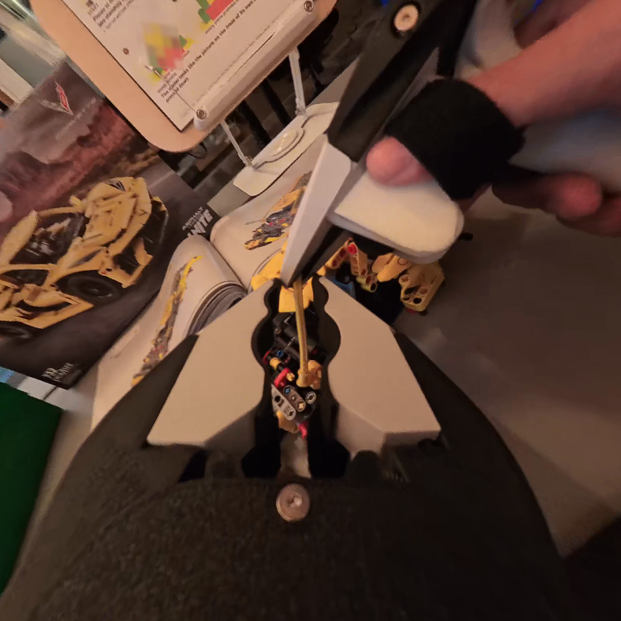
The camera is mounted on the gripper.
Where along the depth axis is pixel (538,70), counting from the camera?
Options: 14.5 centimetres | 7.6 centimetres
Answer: 7.6 centimetres
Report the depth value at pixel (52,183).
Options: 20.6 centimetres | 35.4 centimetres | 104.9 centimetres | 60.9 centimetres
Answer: 35.4 centimetres
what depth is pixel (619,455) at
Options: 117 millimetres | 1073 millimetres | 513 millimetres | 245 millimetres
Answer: 117 millimetres
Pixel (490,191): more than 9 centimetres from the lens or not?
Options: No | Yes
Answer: Yes
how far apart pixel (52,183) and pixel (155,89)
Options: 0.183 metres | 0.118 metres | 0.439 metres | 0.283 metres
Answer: 0.183 metres
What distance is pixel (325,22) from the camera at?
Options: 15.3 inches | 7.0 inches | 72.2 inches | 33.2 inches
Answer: 72.2 inches
